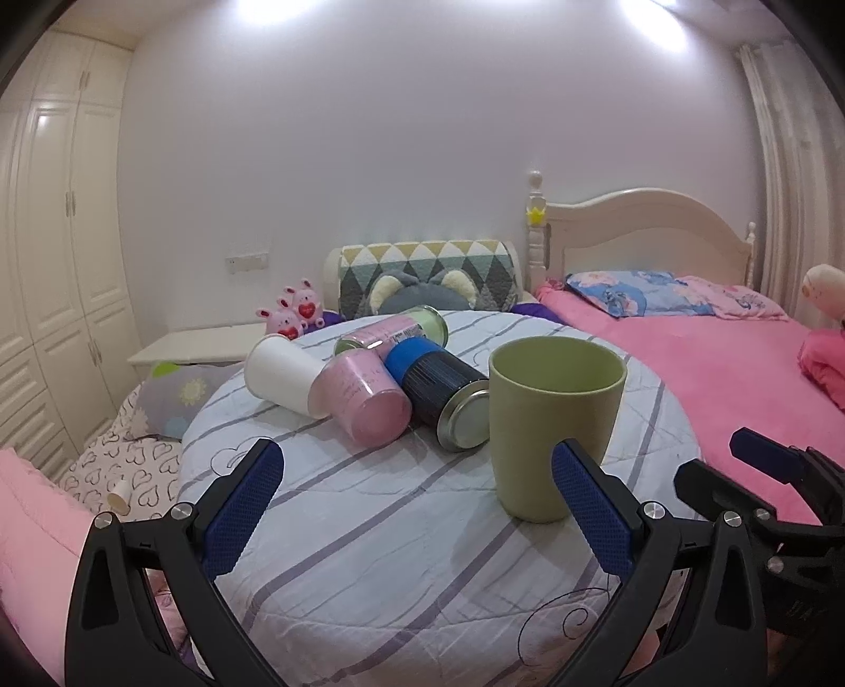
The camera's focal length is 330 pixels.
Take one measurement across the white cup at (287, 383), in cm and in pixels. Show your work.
True size ≈ 5.9 cm
Edges: (279, 405), (302, 348)
Size in pixels = √((302 − 279)² + (405 − 348)²) = 61 px
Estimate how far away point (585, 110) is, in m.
1.026
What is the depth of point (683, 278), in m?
1.230
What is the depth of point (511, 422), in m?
0.156
